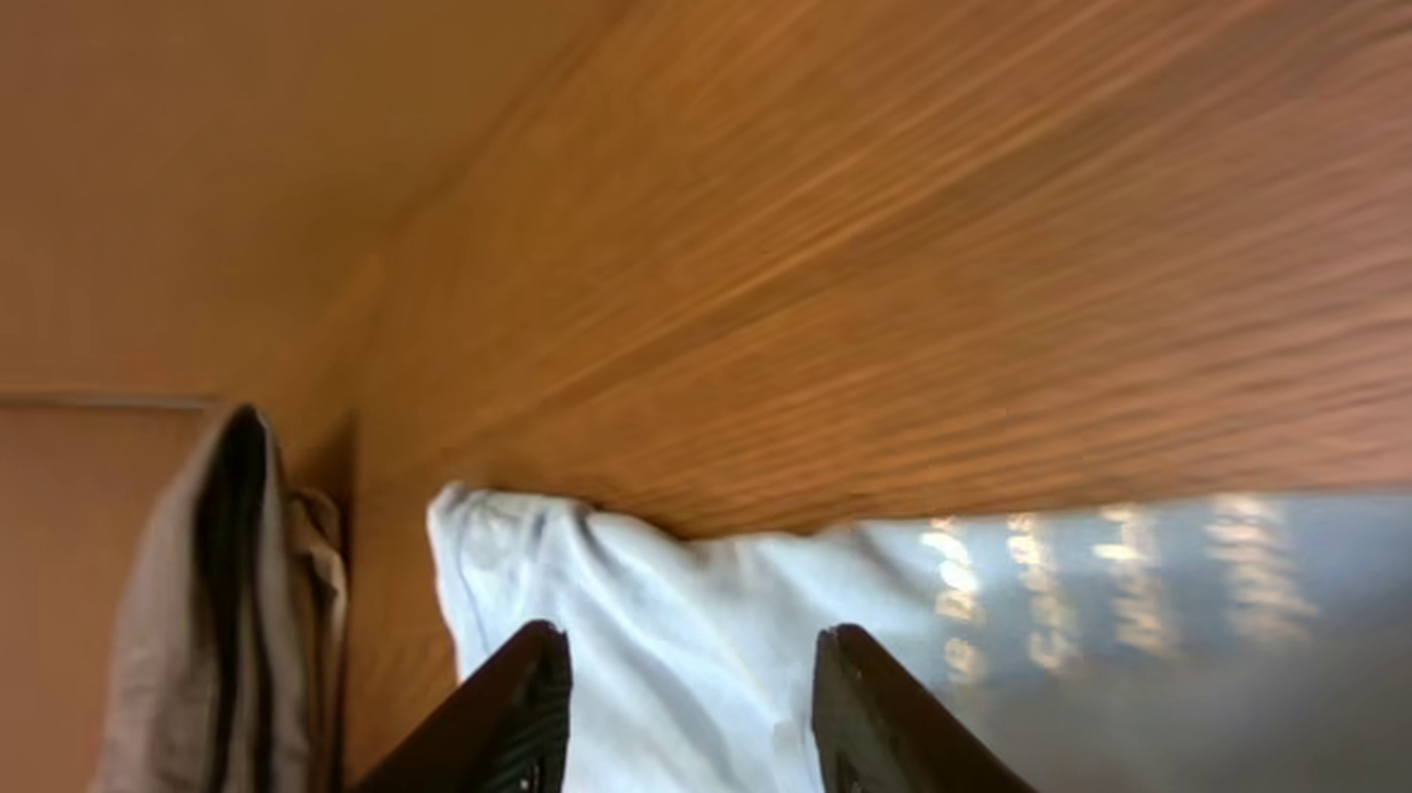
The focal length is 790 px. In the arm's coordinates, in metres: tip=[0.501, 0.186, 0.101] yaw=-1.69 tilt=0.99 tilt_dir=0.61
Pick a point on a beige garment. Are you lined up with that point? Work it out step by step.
Beige garment: pixel (226, 658)
Where the gripper would land if lowered vertically: (1040, 624)
Error right in the picture ≈ -0.401 m
Error up in the picture ≈ -0.036 m
Picture right, in the arm's axes = (cos(yaw), sin(yaw)) = (cos(-1.69), sin(-1.69)) = (-0.119, -0.993)
Picture up, in the arm's axes = (-sin(yaw), cos(yaw)) = (0.993, -0.119)
Move = error right × picture right + error up × picture up = -0.401 × (-0.119, -0.993) + (-0.036) × (0.993, -0.119) = (0.012, 0.402) m
New position = tip + move = (0.501, 0.186) + (0.012, 0.402) = (0.513, 0.588) m
Length of the move = √(0.012² + 0.402²) = 0.402 m
Lined up (within 0.02 m)? 0.402 ≥ 0.02, so no
